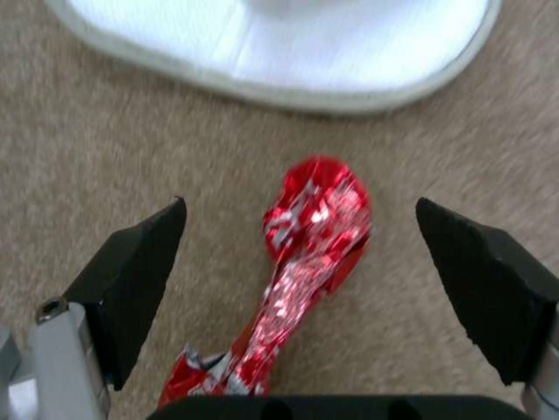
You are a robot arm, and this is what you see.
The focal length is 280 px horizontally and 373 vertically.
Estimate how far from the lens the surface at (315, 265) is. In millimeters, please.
136 millimeters.
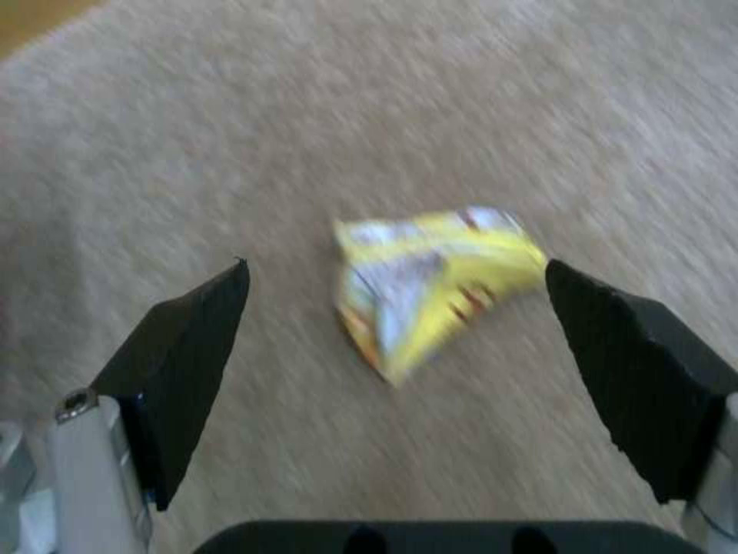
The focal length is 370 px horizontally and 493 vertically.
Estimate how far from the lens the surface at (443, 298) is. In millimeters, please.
189 millimeters.
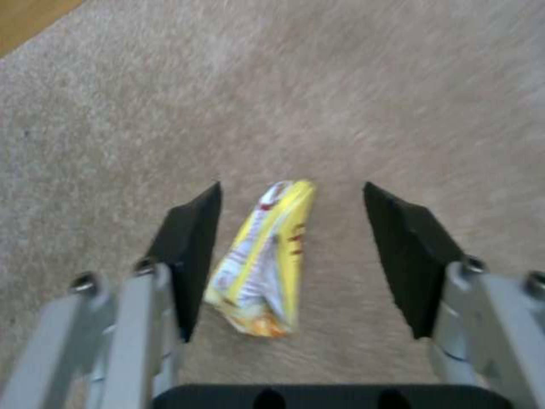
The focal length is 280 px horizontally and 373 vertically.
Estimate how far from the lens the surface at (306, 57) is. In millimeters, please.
300 millimeters.
